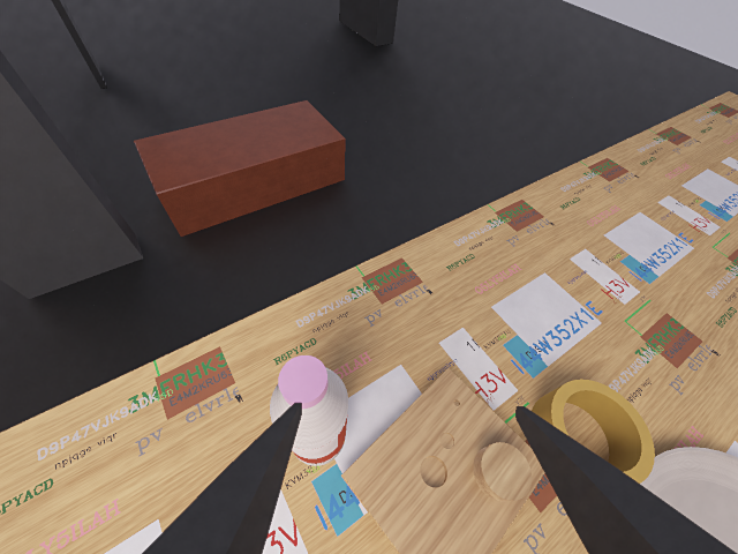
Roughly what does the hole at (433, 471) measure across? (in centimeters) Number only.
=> 3
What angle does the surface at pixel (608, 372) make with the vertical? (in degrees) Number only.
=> 90
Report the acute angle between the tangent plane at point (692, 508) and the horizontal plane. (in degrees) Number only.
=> 0
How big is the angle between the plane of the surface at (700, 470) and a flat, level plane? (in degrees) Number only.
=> 21
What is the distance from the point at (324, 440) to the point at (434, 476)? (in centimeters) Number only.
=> 16
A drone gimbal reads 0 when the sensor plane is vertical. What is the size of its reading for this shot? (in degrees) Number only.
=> 54
